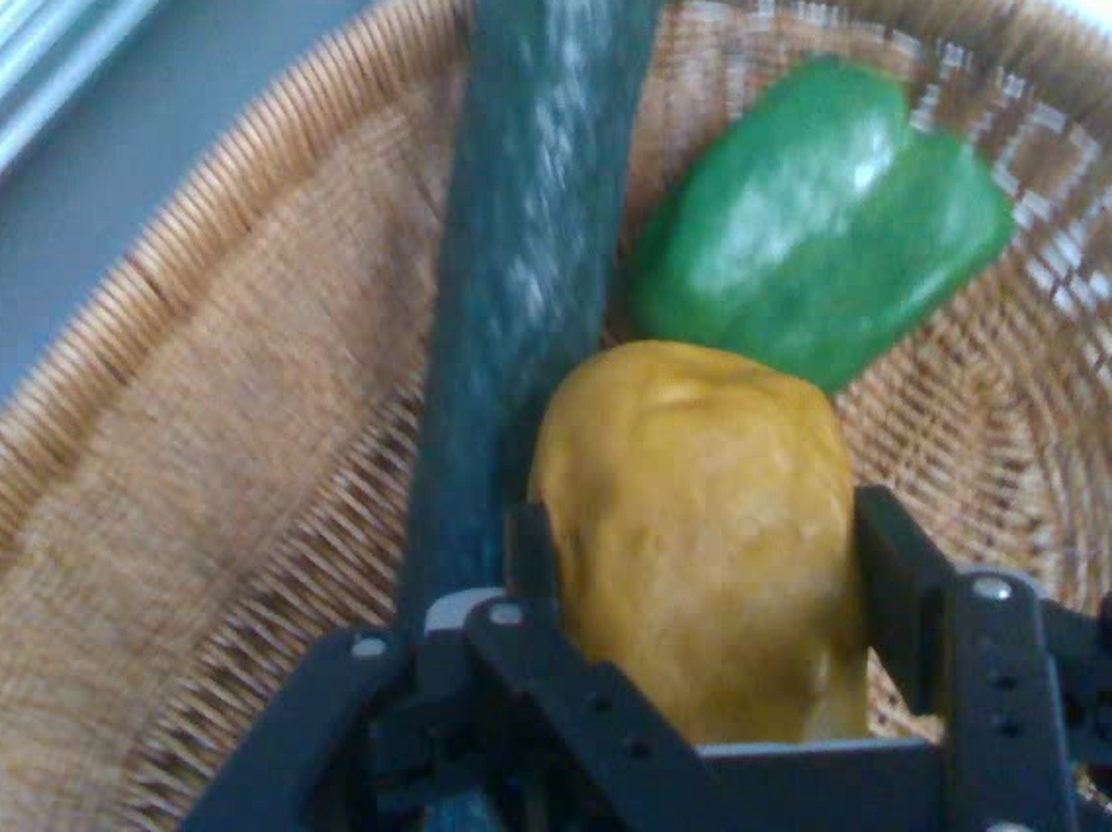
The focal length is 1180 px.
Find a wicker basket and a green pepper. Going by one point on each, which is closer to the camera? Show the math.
Wicker basket: pixel (176, 508), depth ≈ 28.9 cm
Green pepper: pixel (827, 225), depth ≈ 25.6 cm
Comparison: 25.6 < 28.9
Closer: green pepper
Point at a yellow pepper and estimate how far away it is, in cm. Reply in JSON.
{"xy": [692, 475], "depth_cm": 16.4}
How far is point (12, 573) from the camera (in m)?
0.262
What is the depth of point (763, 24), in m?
0.292
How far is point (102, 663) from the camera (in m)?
0.286
